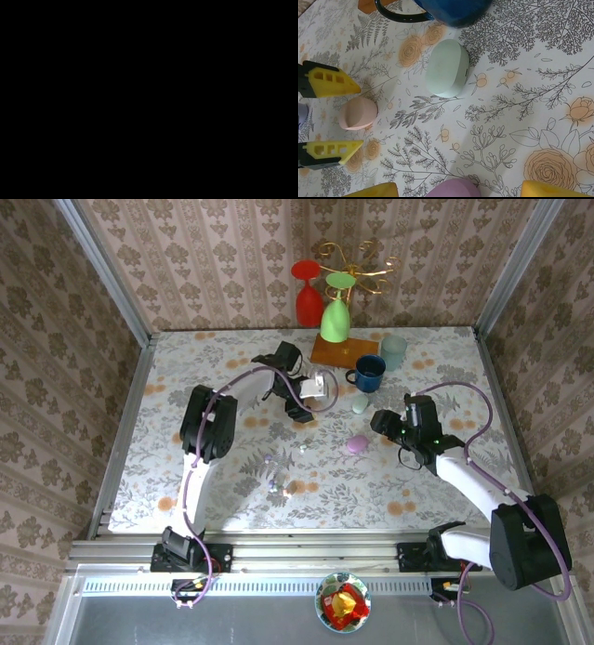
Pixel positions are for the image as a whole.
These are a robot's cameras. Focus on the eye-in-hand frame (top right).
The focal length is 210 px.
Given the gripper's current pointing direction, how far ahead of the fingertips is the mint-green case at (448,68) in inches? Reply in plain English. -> The fingertips would draw level with the mint-green case at (448,68) after a forward move of 5.2 in.
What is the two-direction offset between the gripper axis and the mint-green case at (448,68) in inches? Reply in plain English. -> Pointing the fingers straight at the mint-green case at (448,68) calls for a shift of 0.4 in left and 1.1 in up.
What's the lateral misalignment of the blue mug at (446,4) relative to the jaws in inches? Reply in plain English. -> Laterally, the blue mug at (446,4) lies away from the gripper tips by 0.4 in left.
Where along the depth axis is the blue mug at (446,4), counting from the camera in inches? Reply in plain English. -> In this image, the depth of the blue mug at (446,4) is roughly 7.7 in.
